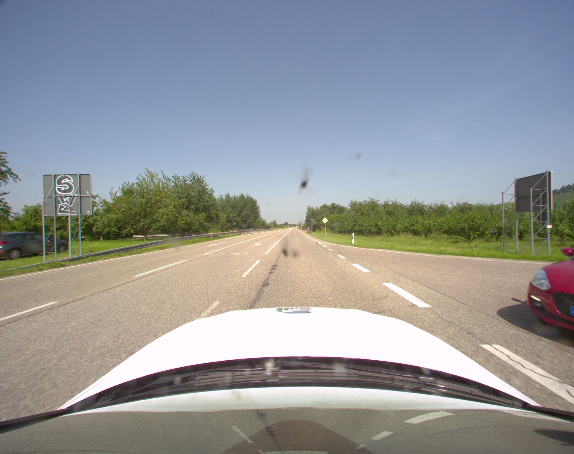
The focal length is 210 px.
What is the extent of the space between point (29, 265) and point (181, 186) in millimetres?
23175

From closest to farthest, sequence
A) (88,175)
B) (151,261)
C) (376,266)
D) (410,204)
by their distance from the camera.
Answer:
(376,266) < (151,261) < (88,175) < (410,204)

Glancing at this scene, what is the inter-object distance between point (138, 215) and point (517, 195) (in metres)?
34.6

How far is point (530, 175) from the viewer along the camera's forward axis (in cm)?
1083

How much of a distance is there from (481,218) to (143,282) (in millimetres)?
25854

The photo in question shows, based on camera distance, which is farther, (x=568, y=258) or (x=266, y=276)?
(x=266, y=276)

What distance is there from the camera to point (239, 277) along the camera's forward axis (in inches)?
253

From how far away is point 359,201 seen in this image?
6204cm

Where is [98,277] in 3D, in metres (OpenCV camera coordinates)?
(-5.93, 1.57, 6.62)

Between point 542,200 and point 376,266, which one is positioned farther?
point 542,200

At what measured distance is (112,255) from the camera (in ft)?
36.8

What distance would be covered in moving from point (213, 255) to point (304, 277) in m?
6.67

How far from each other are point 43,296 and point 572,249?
10.2 metres

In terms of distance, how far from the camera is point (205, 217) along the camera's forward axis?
118 ft

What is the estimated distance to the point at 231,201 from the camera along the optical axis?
75.8 meters

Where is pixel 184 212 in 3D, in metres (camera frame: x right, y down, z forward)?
(-14.94, -1.76, 30.05)

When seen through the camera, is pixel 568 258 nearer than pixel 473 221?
Yes

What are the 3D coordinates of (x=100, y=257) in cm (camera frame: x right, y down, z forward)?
(-933, 156, 1051)

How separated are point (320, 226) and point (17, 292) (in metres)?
63.6

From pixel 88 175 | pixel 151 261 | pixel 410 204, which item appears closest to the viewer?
pixel 151 261

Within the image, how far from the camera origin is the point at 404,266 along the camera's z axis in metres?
8.07

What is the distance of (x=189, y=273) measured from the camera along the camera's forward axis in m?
7.18

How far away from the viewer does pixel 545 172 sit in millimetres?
10022
